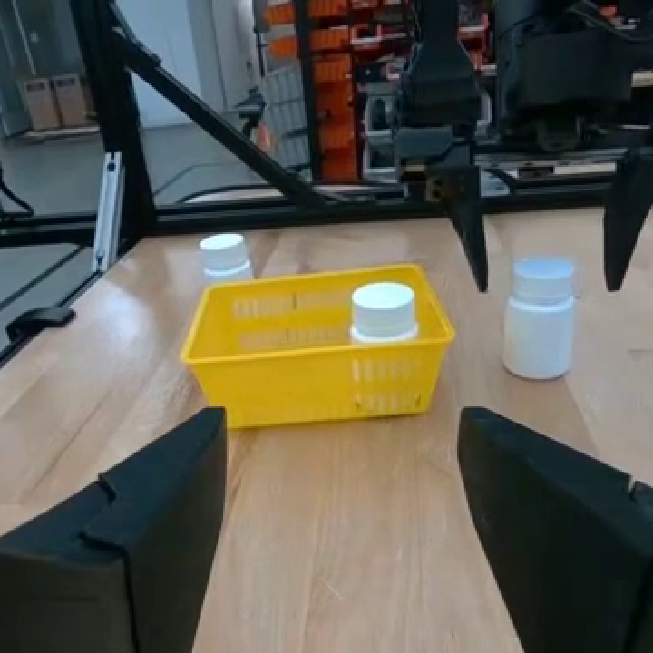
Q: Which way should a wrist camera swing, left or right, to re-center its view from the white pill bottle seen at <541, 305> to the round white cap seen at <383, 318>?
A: Left
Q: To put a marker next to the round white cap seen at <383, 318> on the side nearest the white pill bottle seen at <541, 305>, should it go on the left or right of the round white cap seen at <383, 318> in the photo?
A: Right
